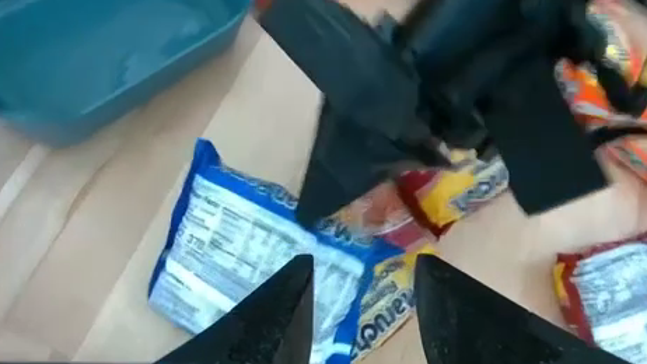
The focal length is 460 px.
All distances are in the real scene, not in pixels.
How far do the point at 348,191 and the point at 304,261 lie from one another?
12.6 centimetres

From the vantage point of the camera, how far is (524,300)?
36.4 cm

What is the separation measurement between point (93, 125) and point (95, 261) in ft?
0.293

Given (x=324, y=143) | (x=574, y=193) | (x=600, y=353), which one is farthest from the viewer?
(x=324, y=143)

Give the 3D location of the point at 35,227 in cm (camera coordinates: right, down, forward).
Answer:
(-18.8, 3.0, 29.2)

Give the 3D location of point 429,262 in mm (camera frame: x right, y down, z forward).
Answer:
(23, 18, 101)

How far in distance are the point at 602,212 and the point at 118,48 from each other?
0.436 metres

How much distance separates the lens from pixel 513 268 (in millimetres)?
371

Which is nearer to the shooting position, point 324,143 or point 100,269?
point 324,143

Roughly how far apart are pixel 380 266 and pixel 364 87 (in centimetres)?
19.0

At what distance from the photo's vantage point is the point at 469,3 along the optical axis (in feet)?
0.590

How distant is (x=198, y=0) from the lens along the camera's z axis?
1.220 ft

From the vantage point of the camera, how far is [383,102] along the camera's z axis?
0.492ft

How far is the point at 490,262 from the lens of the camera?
367mm

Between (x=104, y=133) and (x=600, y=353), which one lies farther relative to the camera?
(x=104, y=133)

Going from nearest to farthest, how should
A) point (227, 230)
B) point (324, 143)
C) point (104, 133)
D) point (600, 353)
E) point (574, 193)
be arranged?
1. point (600, 353)
2. point (574, 193)
3. point (324, 143)
4. point (227, 230)
5. point (104, 133)

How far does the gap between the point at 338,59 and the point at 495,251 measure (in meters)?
0.284

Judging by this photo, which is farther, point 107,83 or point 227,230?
point 107,83

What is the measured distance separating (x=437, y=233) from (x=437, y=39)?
18.3 centimetres

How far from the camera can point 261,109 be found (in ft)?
1.176

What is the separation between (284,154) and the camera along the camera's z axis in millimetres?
352

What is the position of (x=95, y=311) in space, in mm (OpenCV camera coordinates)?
(-146, 83, 286)

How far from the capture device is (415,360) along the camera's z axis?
0.327 m
